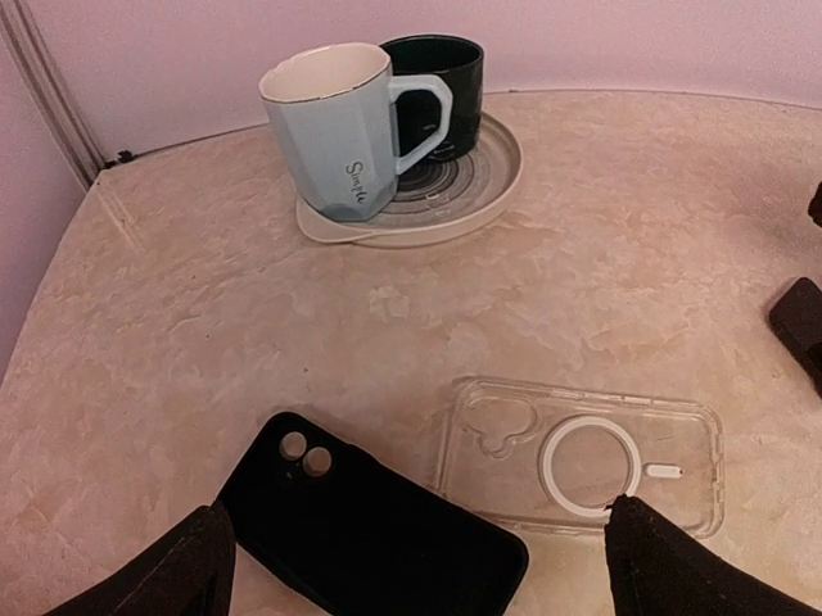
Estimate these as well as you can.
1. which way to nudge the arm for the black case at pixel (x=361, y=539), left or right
left
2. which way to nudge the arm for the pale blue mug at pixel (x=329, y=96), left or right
left
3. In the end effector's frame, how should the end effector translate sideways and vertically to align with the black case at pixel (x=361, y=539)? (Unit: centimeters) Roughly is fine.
left 3 cm, down 10 cm
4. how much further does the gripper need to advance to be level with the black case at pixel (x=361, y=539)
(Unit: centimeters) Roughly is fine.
approx. 7 cm
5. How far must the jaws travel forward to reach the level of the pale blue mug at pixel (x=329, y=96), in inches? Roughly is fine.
approx. 8 in
